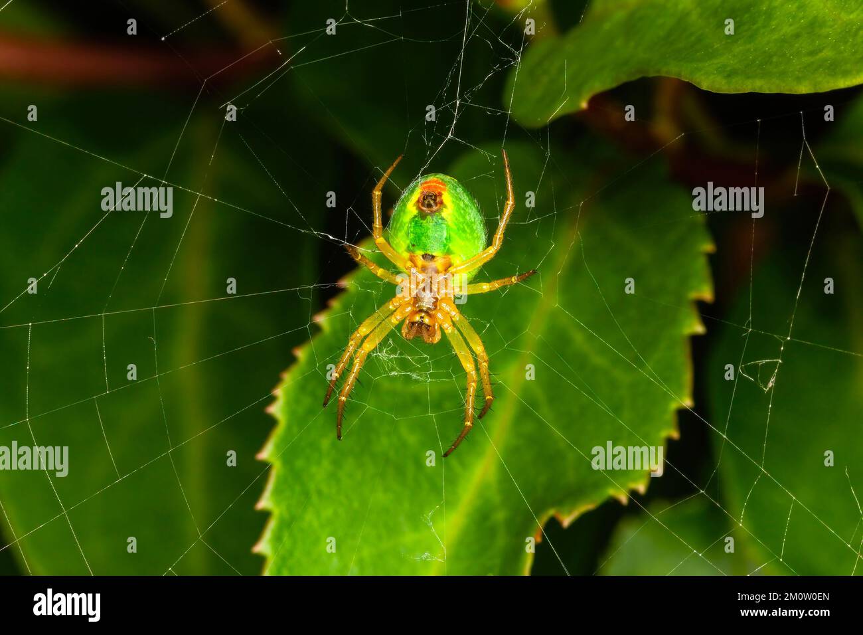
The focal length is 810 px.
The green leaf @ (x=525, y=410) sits 0.029 m from the camera.
